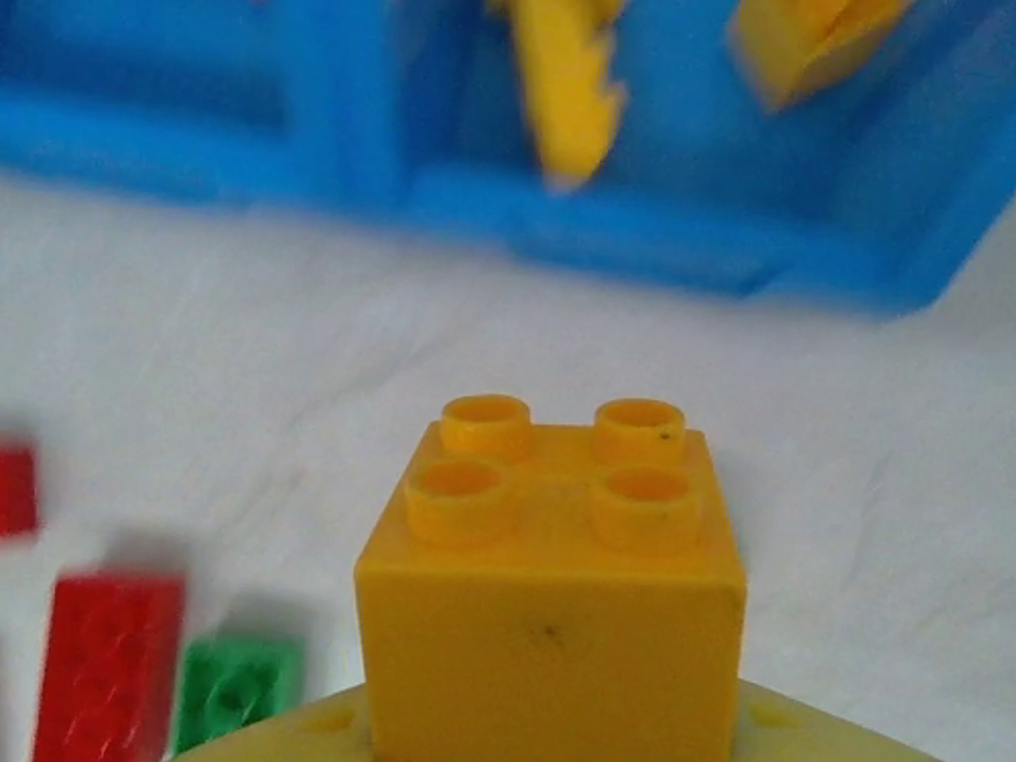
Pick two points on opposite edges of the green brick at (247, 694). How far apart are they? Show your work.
Actual span ≈ 3.5 cm
Edges: (179, 694), (299, 694)
Apparent span = 299 − 179 = 120 px
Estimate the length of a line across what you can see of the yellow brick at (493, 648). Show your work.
Actual span ≈ 3.2 cm
Edges: (363, 644), (737, 658)
Apparent span = √((737 − 363)² + (658 − 644)²) = 374 px
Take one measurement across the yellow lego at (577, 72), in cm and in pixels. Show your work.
Actual span ≈ 2.5 cm
Edges: (522, 85), (607, 66)
Apparent span = √((607 − 522)² + (85 − 66)²) = 87 px
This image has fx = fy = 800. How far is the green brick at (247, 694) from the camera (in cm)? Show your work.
Depth = focal length × actual span / apparent span = 800 × 3.5 / 120 = 23.3 cm
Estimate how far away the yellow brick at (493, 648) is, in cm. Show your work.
Depth = focal length × actual span / apparent span = 800 × 3.2 / 374 = 6.8 cm
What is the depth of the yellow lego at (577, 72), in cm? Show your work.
Depth = focal length × actual span / apparent span = 800 × 2.5 / 87 = 23.0 cm
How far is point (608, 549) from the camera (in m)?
0.07
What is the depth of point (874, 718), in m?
0.26
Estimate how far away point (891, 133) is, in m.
0.22
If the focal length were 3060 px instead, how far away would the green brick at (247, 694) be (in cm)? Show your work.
Depth = focal length × actual span / apparent span = 3060 × 3.5 / 120 = 89.2 cm
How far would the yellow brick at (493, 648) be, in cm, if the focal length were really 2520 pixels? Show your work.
Depth = focal length × actual span / apparent span = 2520 × 3.2 / 374 = 21.6 cm
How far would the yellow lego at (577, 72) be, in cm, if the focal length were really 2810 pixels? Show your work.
Depth = focal length × actual span / apparent span = 2810 × 2.5 / 87 = 80.7 cm
